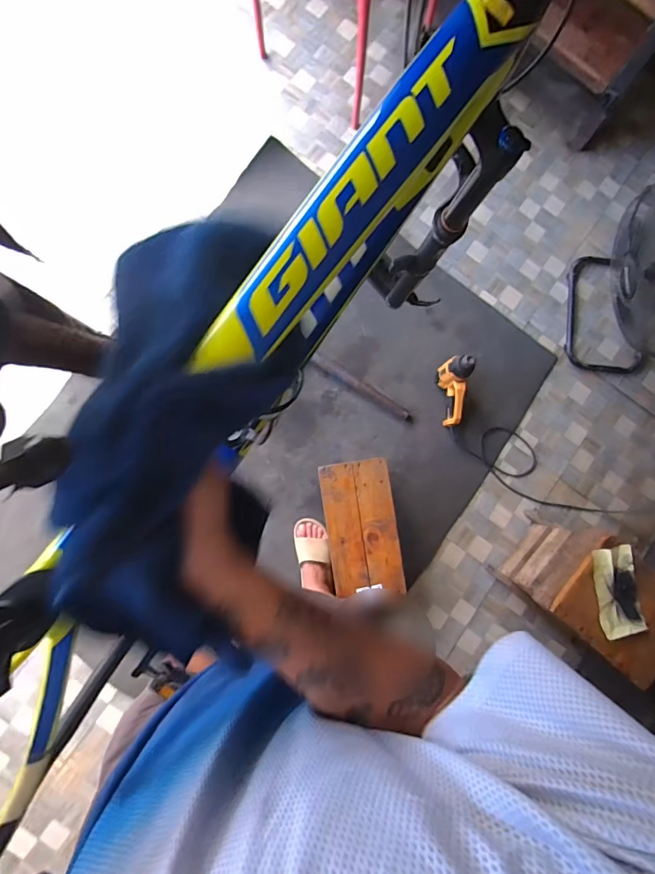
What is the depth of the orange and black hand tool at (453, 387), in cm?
143.4
